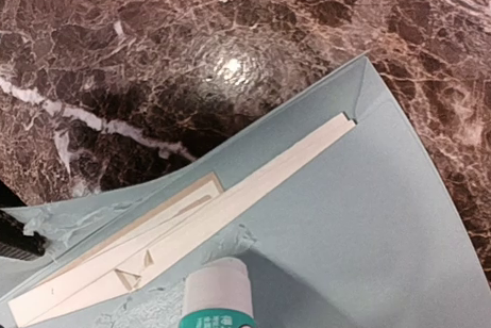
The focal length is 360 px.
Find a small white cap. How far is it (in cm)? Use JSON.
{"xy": [218, 285], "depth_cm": 10.3}
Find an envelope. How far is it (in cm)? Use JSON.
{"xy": [376, 314], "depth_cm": 10.5}
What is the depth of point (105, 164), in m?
0.14
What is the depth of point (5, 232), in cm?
8.9
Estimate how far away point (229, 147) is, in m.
0.12
